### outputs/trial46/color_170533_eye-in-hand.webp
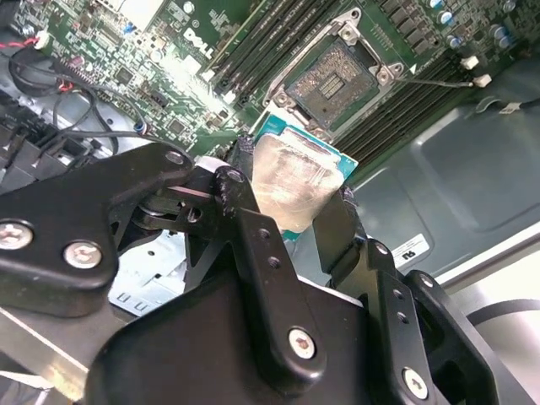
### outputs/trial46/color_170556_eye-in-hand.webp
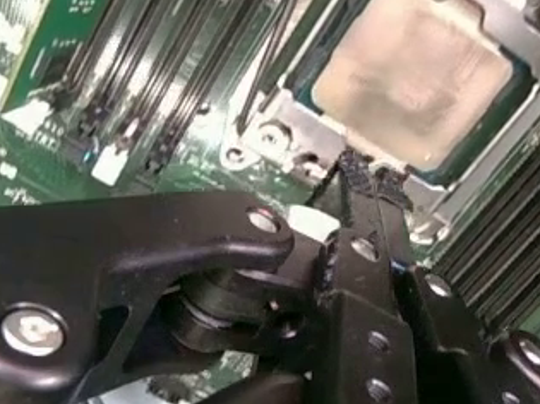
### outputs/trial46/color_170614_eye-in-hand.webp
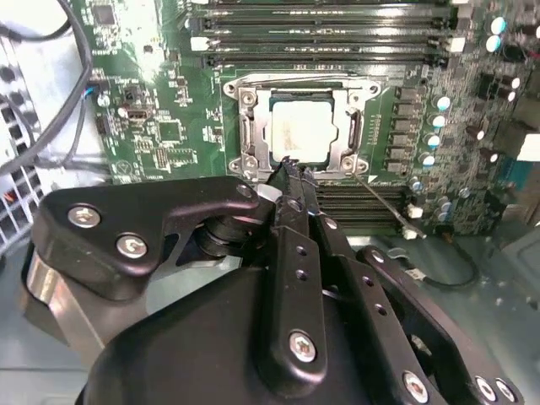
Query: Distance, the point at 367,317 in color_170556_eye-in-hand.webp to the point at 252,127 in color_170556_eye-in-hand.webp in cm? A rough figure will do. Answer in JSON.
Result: {"answer_cm": 11}
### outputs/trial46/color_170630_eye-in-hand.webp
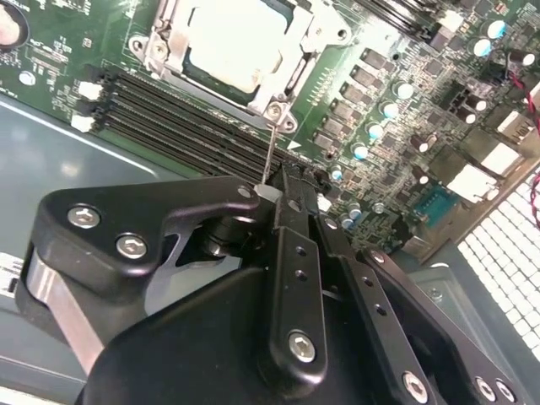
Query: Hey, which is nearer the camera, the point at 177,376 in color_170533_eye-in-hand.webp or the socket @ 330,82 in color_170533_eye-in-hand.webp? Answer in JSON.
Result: {"answer": "point at 177,376 in color_170533_eye-in-hand.webp"}
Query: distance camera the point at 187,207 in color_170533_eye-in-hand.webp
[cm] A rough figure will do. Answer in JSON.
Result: {"answer_cm": 11}
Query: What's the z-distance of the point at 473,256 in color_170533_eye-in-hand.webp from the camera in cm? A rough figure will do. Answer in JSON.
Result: {"answer_cm": 19}
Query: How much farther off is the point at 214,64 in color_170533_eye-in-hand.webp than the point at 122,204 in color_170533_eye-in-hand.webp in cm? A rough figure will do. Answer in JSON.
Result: {"answer_cm": 19}
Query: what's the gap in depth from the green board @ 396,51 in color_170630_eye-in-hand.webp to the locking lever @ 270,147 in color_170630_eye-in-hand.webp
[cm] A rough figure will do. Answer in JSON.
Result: {"answer_cm": 3}
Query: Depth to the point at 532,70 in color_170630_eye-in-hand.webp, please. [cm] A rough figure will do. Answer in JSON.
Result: {"answer_cm": 18}
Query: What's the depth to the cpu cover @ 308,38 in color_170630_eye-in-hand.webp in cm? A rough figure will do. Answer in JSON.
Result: {"answer_cm": 17}
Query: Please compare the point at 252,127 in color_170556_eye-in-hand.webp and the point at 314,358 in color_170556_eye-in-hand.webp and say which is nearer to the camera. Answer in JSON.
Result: {"answer": "point at 314,358 in color_170556_eye-in-hand.webp"}
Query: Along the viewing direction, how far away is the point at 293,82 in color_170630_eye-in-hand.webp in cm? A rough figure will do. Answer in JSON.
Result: {"answer_cm": 18}
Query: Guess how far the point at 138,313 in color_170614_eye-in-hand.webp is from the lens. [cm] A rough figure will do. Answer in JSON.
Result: {"answer_cm": 7}
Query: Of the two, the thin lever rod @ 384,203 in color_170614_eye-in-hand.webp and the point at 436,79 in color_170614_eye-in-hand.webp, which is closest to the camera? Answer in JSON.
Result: {"answer": "point at 436,79 in color_170614_eye-in-hand.webp"}
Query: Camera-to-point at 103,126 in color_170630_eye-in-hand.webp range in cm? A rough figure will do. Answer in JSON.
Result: {"answer_cm": 20}
